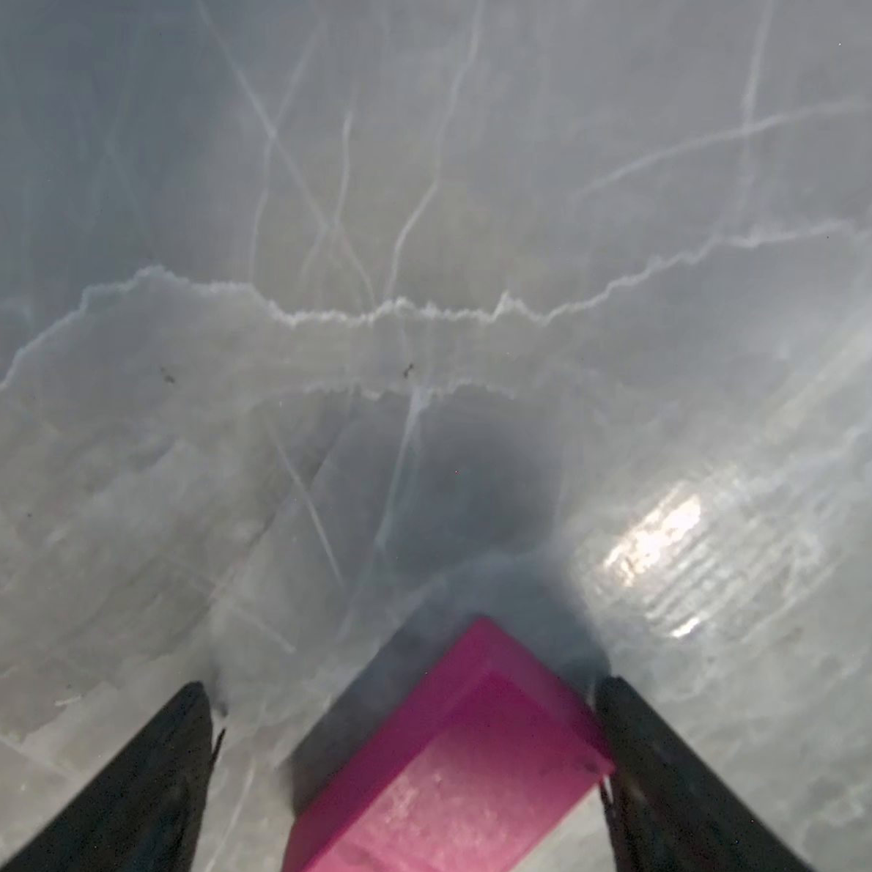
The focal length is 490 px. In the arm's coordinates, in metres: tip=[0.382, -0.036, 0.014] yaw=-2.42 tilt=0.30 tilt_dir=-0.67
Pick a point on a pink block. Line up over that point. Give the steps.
Pink block: pixel (448, 777)
Where the gripper would land: (408, 710)
Offset right in the picture ≈ 0.008 m
Offset up in the picture ≈ -0.006 m
Picture right, in the arm's axes = (cos(yaw), sin(yaw)) = (cos(-2.42), sin(-2.42)) = (-0.751, -0.661)
Picture up, in the arm's axes = (-sin(yaw), cos(yaw)) = (0.661, -0.751)
Move = offset right × picture right + offset up × picture up = 0.008 × (-0.751, -0.661) + (-0.006) × (0.661, -0.751) = (-0.010, -0.001) m
Goal = tip + move = (0.382, -0.036) + (-0.010, -0.001) = (0.372, -0.037) m
Length of the move = √((-0.010)² + (-0.001)²) = 0.010 m
Lined up before moving (within 0.02 m)? 0.010 < 0.02, so yes
